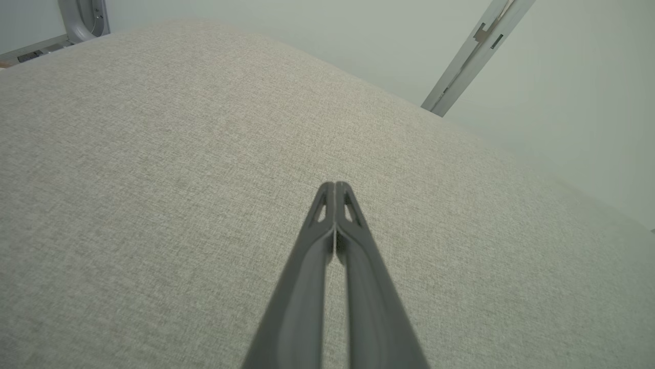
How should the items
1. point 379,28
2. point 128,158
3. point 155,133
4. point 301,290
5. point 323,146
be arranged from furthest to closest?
1. point 379,28
2. point 323,146
3. point 155,133
4. point 128,158
5. point 301,290

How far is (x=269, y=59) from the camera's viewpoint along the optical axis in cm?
33.7

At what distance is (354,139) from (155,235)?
19.5 centimetres

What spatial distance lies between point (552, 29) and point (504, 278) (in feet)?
2.090

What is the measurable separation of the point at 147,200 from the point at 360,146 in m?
0.191

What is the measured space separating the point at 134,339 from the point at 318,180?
0.150m

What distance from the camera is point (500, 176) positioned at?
331 millimetres

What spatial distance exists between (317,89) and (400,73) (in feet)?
1.429

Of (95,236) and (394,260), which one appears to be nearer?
(95,236)

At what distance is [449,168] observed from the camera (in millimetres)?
297

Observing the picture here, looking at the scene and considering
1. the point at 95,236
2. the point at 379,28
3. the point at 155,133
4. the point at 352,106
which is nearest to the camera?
the point at 95,236

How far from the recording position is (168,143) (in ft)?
0.606

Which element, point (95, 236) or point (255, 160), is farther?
point (255, 160)

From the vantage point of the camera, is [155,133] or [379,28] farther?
[379,28]

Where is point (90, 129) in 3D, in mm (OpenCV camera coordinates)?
(-173, -32, 170)

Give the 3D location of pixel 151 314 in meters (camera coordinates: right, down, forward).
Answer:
(-0.091, 0.072, 0.120)

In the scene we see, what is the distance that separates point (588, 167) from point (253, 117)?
99.3 centimetres

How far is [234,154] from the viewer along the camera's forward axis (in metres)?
0.199

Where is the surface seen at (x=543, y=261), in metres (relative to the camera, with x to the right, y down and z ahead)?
(0.215, 0.088, 0.242)

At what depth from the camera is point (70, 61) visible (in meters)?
0.216

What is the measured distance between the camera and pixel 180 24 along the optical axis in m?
0.334

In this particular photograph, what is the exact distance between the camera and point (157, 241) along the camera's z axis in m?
0.141

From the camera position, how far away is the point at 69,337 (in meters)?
0.104
